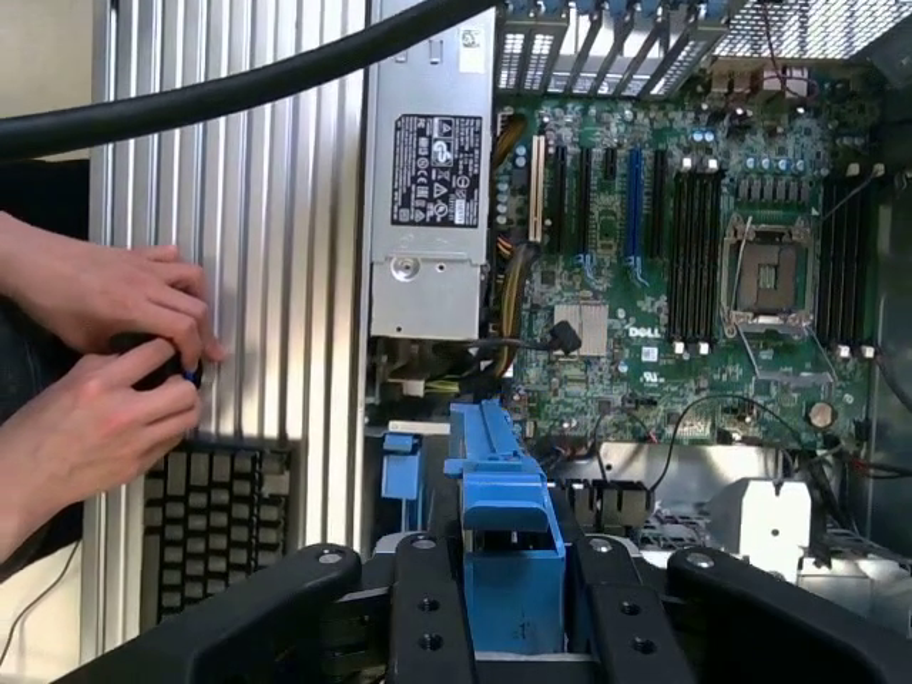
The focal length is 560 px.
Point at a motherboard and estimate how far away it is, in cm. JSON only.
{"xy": [701, 227], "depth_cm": 46.6}
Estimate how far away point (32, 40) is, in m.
1.354
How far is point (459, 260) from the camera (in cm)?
32.4
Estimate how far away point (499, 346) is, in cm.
40.0
